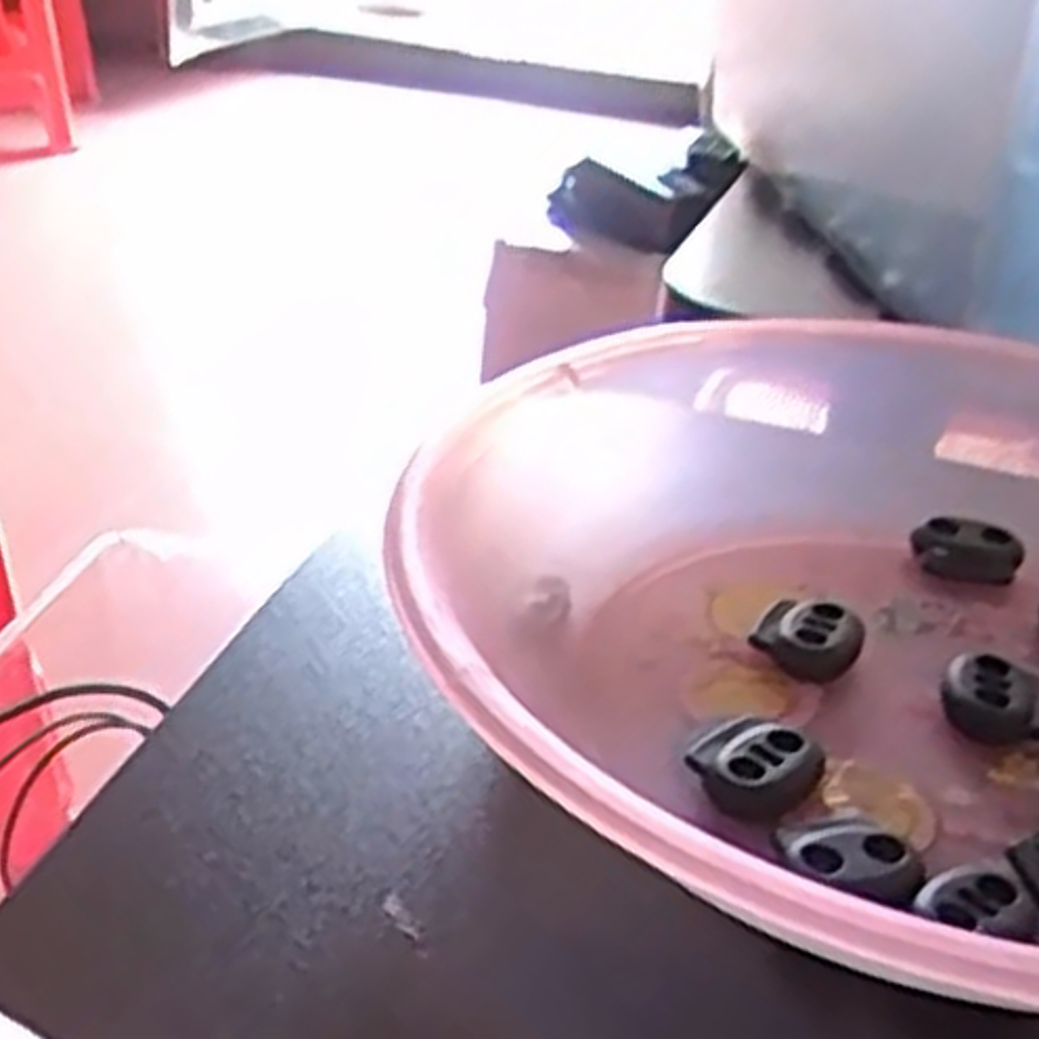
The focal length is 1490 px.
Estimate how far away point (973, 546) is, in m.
0.306
